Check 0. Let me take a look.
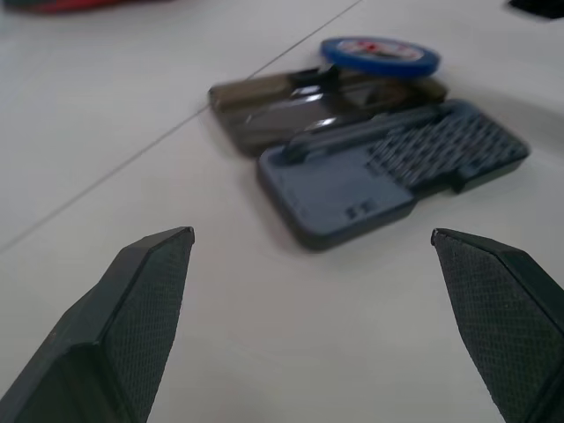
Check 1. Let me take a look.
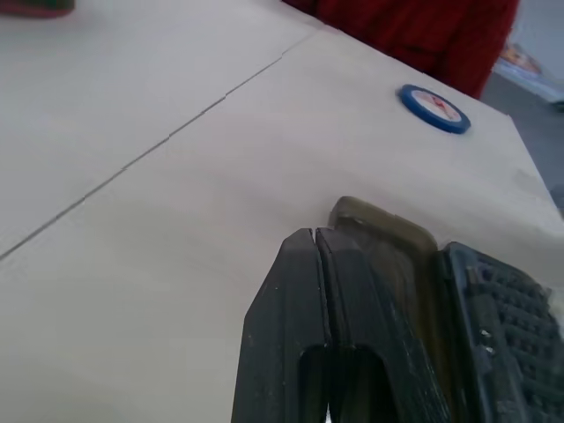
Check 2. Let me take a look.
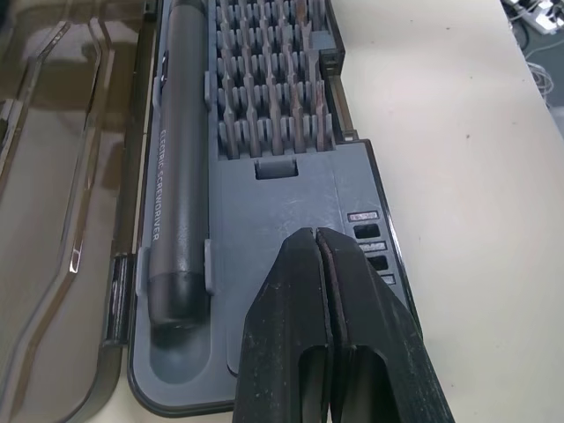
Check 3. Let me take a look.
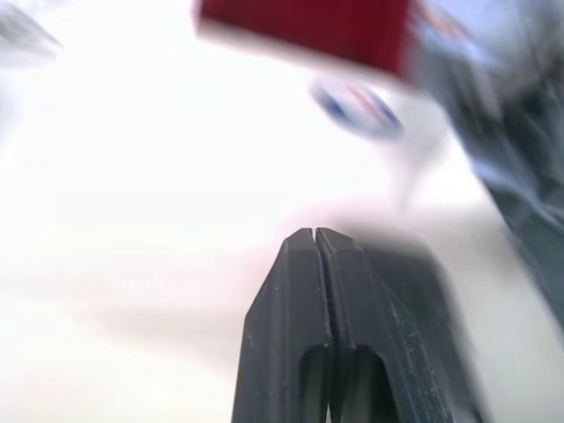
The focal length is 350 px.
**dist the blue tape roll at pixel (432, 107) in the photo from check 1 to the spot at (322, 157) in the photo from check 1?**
About 11.5 inches, straight-line.

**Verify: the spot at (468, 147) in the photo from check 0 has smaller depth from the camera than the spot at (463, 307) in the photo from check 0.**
nope

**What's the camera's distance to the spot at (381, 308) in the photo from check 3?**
2.5 inches.

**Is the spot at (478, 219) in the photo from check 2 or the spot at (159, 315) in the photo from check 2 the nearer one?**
The spot at (159, 315) in the photo from check 2 is closer.

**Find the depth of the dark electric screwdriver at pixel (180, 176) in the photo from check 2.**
Its depth is about 3.9 inches.

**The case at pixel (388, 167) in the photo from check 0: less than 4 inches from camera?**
nope

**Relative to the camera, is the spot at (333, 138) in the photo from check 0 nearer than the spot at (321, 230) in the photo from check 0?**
nope

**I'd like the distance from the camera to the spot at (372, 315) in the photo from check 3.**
Estimated at 2.5 inches.

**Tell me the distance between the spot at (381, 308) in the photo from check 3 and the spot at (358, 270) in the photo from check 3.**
About 0.4 inches, straight-line.

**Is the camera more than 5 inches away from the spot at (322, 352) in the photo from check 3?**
nope

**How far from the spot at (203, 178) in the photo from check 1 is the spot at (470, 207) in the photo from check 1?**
They're about 10.1 inches apart.

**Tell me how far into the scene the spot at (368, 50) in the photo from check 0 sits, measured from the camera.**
Depth: 12.4 inches.

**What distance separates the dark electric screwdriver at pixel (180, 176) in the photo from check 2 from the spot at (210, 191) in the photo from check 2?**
0.4 inches

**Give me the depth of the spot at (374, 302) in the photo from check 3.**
About 2.5 inches.

